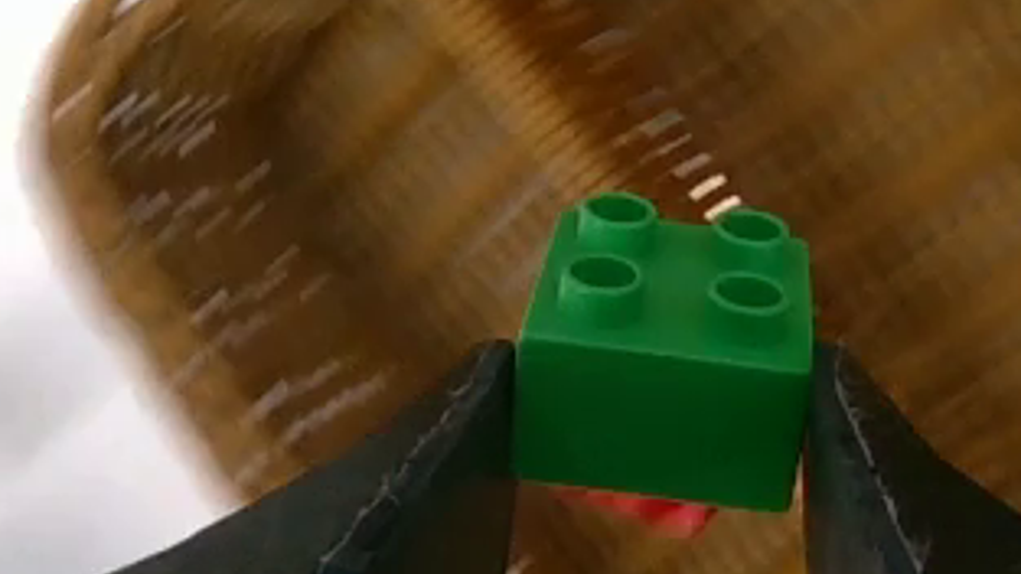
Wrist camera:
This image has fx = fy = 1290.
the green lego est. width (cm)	3.2
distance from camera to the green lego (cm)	14.1
